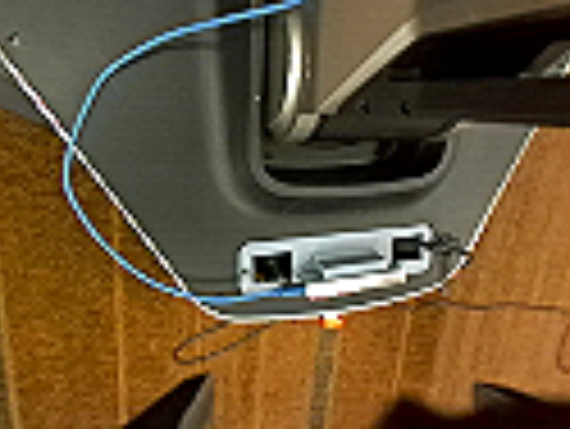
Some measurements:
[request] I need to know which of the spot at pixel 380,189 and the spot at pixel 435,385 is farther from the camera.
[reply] spot at pixel 435,385
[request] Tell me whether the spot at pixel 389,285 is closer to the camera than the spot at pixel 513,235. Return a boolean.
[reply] true
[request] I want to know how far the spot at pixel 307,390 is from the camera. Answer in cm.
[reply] 94.5
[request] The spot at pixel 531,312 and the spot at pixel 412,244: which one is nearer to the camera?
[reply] spot at pixel 412,244
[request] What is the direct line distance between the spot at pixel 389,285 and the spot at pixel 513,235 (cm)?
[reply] 72.5
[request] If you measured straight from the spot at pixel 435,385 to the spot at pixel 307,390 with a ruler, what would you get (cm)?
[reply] 38.4
